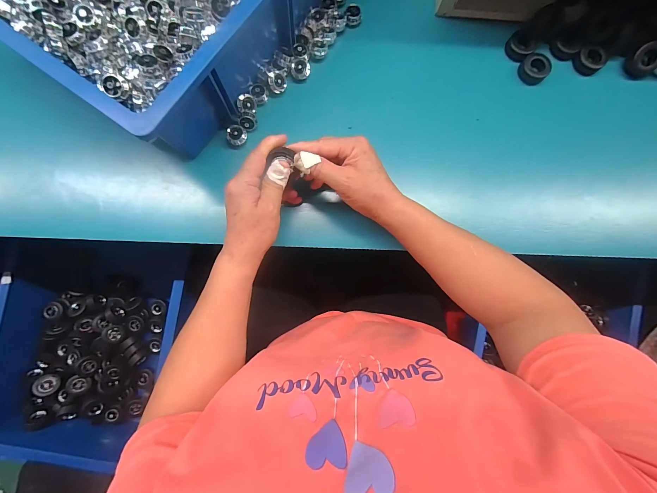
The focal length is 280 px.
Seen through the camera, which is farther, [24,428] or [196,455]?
[24,428]

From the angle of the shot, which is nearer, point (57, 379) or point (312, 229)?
point (312, 229)

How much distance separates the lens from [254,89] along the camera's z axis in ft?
1.232

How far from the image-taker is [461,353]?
10.44 inches

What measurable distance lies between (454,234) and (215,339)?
10.84 inches

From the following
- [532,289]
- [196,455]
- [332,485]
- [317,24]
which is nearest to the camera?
[332,485]

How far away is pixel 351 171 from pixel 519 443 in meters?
0.249

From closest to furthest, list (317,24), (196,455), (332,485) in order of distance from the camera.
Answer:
(332,485), (196,455), (317,24)

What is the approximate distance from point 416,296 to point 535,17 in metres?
0.471

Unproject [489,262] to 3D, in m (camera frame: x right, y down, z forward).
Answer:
(0.171, 0.017, 0.300)

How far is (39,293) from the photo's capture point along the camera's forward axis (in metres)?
0.524

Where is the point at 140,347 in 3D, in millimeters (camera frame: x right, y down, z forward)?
(-363, 195, 546)

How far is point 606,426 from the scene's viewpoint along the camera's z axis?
7.18 inches

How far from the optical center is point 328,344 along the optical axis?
1.036ft

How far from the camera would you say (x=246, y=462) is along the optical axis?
0.586 feet

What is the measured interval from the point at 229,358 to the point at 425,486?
0.696ft

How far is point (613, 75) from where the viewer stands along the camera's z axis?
434mm

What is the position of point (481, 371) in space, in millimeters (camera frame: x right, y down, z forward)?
(132, 108, 246)

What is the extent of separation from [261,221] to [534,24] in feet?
1.619

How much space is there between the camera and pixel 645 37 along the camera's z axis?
1.357ft

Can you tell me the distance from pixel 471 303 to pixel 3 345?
2.422 ft

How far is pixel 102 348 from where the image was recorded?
52.5 cm
